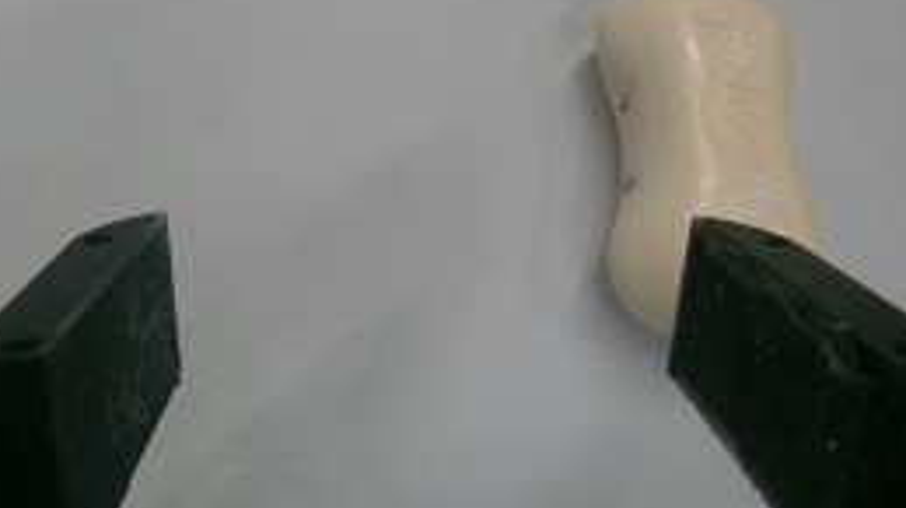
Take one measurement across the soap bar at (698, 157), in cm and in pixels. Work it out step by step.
Actual size ≈ 3.7 cm
Opposite edges: (625, 161), (793, 152)
Apparent size = √((793 − 625)² + (161 − 152)²) = 168 px
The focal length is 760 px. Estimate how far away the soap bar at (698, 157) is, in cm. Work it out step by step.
Distance from the camera = focal length × actual size ÷ apparent size = 760 × 3.7 ÷ 168 = 16.7 cm
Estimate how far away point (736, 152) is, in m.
0.17
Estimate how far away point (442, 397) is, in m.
0.17
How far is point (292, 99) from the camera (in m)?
0.19
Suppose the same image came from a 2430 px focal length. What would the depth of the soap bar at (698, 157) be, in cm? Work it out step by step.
Distance from the camera = focal length × actual size ÷ apparent size = 2430 × 3.7 ÷ 168 = 53.5 cm
